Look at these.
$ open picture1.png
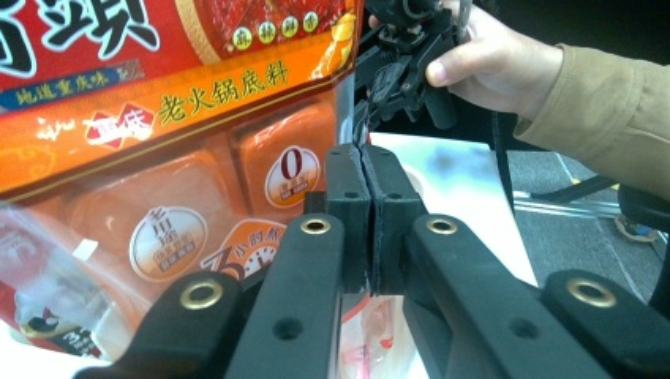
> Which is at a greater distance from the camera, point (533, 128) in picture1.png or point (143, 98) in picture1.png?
point (533, 128) in picture1.png
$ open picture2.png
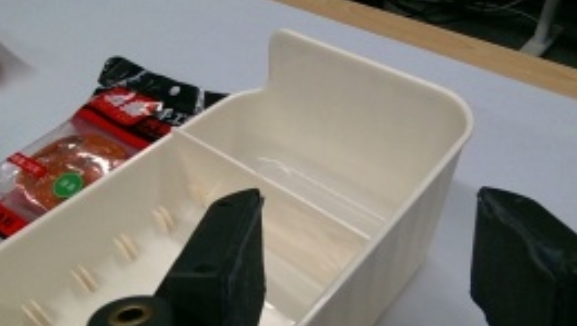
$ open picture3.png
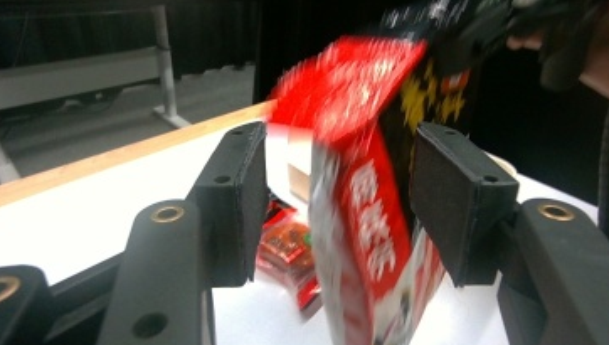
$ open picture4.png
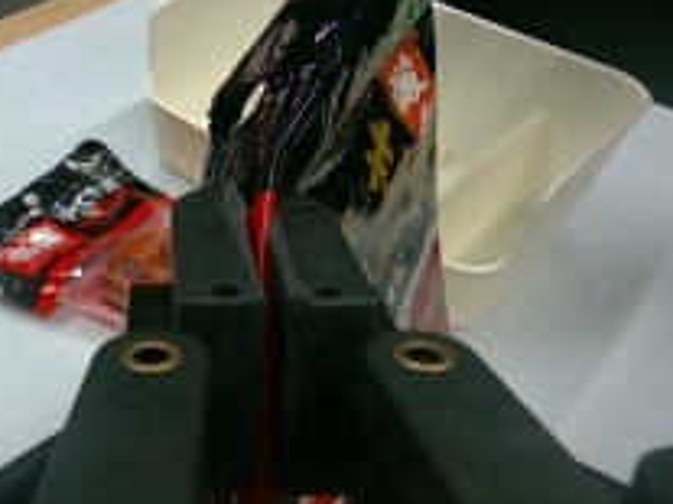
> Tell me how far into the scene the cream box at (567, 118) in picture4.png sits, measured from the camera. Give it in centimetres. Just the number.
40.8
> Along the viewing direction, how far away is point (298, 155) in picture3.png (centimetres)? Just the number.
44.8
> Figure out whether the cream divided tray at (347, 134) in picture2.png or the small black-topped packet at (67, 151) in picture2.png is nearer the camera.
cream divided tray
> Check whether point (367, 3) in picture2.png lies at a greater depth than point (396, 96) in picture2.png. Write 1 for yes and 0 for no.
1
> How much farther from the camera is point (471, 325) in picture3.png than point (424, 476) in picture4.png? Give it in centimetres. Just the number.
26.0
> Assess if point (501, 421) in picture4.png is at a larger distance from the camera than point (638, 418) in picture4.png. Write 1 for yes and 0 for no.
0
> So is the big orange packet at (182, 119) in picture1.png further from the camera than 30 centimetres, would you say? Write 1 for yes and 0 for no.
0
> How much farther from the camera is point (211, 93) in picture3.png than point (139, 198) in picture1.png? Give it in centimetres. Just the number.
222.8
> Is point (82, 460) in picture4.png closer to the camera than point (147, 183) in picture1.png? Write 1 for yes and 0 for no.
1
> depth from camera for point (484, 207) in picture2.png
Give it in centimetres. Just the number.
9.0
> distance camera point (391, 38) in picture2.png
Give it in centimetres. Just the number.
44.3
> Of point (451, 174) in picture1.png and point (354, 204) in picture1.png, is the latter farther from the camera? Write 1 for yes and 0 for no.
0
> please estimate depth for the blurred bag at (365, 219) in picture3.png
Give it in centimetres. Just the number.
15.0
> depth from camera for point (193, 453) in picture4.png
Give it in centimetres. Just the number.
6.1
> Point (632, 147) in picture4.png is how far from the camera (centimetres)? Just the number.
52.0
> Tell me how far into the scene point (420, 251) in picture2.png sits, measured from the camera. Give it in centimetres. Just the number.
22.2
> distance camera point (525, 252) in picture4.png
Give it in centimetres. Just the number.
35.8
